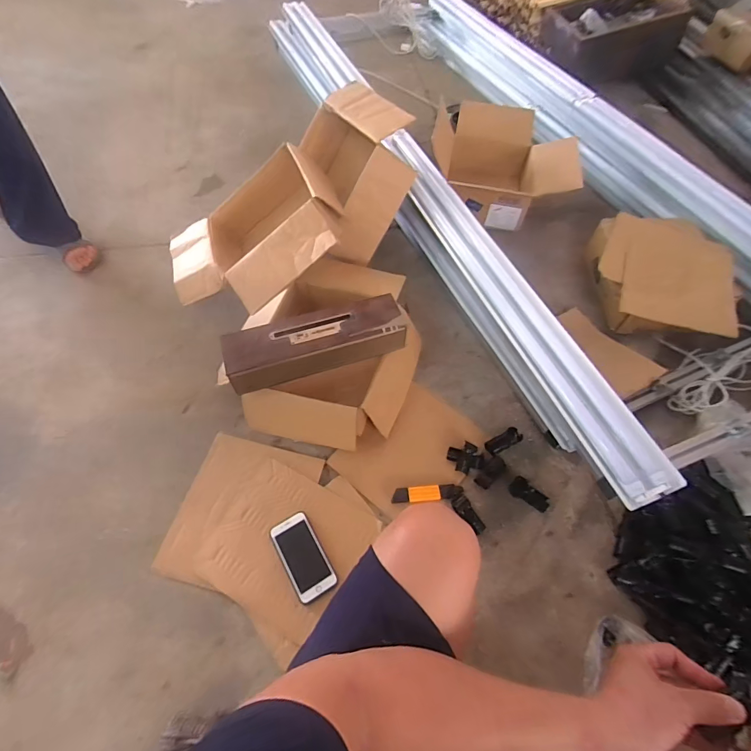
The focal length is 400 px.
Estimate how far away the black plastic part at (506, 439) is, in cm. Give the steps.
Edges: (487, 451), (519, 431)
True span parallel to the image plane: about 8.5 cm
Span in the image = sqrt((519 - 487)^2 + (451 - 431)^2) = 38 px
Depth = focal length * true span / span in the image = 400 * 8.5 / 38 = 89.5 cm
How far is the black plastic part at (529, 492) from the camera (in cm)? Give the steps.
Edges: (510, 482), (549, 505)
True span parallel to the image plane: about 9.8 cm
Span in the image = sqrt((549 - 510)^2 + (505 - 482)^2) = 45 px
Depth = focal length * true span / span in the image = 400 * 9.8 / 45 = 87.1 cm
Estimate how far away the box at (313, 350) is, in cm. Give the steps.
Edges: (223, 367), (407, 319)
True span parallel to the image plane: about 40.0 cm
Span in the image = sqrt((407 - 223)^2 + (367 - 319)^2) = 190 px
Depth = focal length * true span / span in the image = 400 * 40.0 / 190 = 84.2 cm
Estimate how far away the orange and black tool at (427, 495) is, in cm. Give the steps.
Edges: (392, 496), (463, 491)
True span parallel to the image plane: about 15.1 cm
Span in the image = sqrt((463 - 392)^2 + (496 - 491)^2) = 71 px
Depth = focal length * true span / span in the image = 400 * 15.1 / 71 = 85.1 cm
